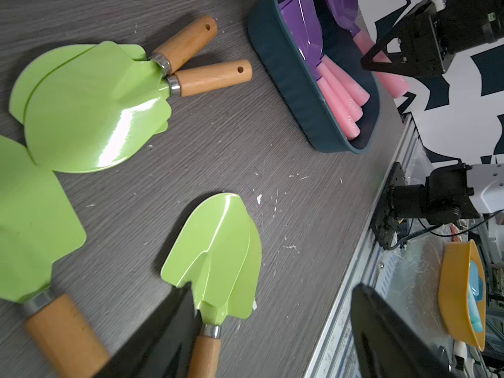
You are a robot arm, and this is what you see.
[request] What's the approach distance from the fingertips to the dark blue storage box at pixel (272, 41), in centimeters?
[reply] 25.5 cm
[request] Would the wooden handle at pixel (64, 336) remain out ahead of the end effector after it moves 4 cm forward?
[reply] Nope
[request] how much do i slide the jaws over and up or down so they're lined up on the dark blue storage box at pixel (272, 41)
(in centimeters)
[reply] 0.6 cm to the right / 7.0 cm up
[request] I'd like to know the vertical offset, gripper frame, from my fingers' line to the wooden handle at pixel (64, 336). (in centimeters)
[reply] 6.6 cm down
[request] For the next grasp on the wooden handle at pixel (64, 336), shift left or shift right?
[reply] Left
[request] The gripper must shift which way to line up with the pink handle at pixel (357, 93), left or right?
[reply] Right
